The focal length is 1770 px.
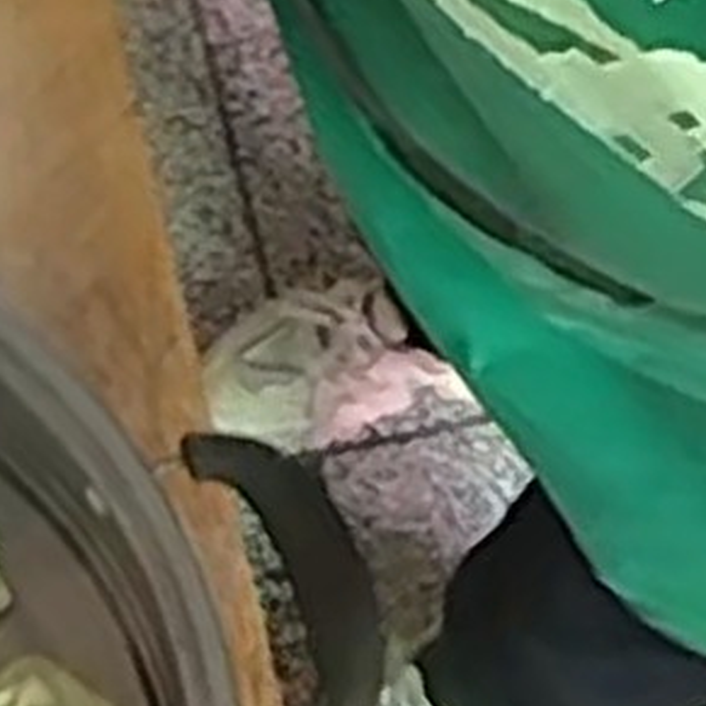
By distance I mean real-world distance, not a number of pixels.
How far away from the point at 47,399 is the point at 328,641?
3.58 inches

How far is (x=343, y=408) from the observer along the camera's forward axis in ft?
4.234

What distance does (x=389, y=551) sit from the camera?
132.3cm

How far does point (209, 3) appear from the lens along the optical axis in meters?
1.470

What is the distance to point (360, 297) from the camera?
4.191 feet

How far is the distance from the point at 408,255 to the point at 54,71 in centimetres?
16.5

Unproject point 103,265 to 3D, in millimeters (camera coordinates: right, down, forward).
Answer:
(-74, -26, 521)

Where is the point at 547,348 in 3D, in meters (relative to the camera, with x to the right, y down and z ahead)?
(0.069, -0.001, 0.645)

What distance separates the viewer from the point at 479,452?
1.347 metres

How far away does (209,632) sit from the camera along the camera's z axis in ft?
1.370

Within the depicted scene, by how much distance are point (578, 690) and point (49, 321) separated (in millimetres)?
514

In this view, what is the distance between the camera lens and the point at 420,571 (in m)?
1.323

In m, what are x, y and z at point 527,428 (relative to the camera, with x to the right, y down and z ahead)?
(0.064, 0.028, 0.668)

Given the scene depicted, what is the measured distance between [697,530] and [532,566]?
1.175ft

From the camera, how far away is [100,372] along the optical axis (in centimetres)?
50.6

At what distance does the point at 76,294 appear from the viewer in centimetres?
51.6
